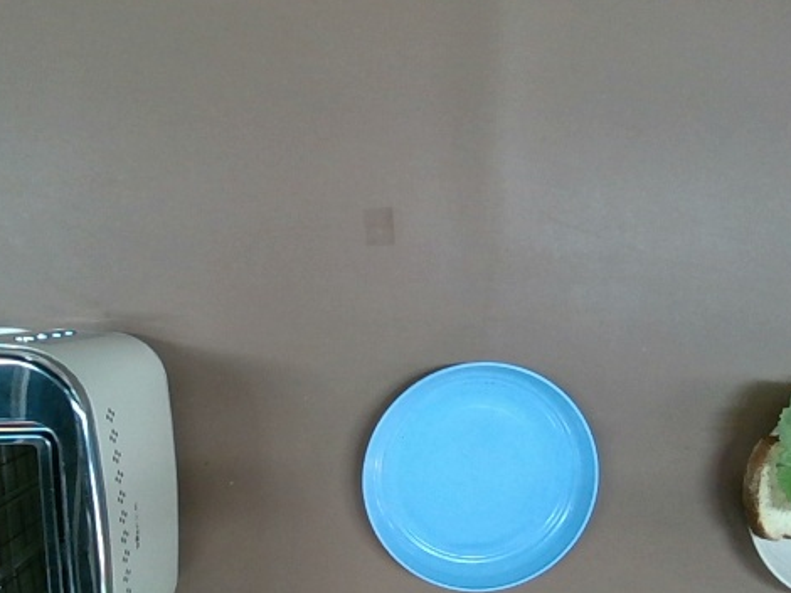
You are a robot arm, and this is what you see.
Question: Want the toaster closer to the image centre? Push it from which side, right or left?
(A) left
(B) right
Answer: A

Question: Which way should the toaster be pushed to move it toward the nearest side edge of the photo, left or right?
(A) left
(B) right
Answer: A

